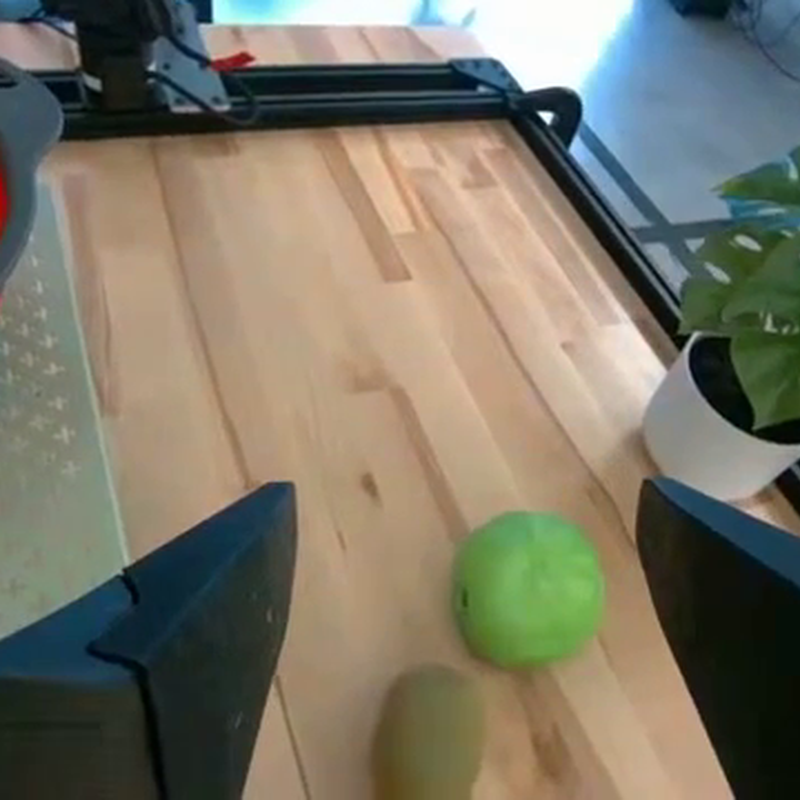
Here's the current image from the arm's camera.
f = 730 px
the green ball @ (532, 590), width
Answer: 74 mm
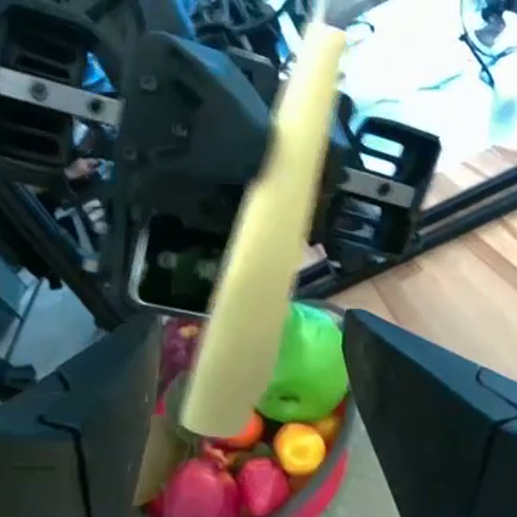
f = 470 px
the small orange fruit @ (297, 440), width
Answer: 31 mm
